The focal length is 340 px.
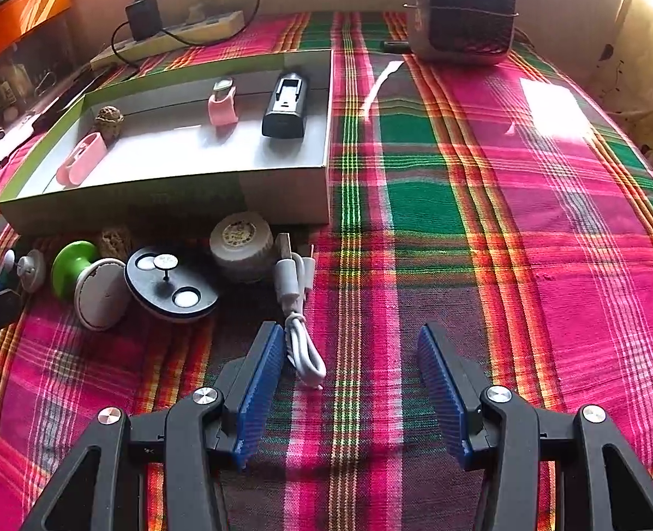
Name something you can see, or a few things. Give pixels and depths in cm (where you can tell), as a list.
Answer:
- box [160,208]: 15.2 cm
- power strip [171,36]: 35.8 cm
- white cable [299,333]
- dark blue disc [171,284]: 12.7 cm
- small fan [465,0]: 21.7 cm
- round grey roll [241,243]: 13.5 cm

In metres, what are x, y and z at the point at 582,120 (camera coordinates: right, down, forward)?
(0.239, -0.133, 0.225)

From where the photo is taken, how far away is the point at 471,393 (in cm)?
7.5

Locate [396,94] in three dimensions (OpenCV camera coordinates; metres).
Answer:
(0.054, -0.136, 0.239)

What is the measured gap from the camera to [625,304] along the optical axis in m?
0.122

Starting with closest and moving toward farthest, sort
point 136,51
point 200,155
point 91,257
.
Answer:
point 91,257 → point 200,155 → point 136,51

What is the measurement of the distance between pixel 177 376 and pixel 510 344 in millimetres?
137

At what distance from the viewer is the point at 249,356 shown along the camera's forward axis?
9.7 centimetres

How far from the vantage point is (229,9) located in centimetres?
42.7

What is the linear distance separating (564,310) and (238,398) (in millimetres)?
140

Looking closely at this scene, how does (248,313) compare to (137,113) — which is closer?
(248,313)

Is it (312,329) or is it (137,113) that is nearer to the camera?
(312,329)

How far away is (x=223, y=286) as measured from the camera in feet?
0.449

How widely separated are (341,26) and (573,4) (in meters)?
0.436

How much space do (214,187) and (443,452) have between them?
0.465ft

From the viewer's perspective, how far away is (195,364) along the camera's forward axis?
0.126 meters

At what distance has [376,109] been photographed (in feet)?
0.738

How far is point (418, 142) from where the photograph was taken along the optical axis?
20.0 centimetres
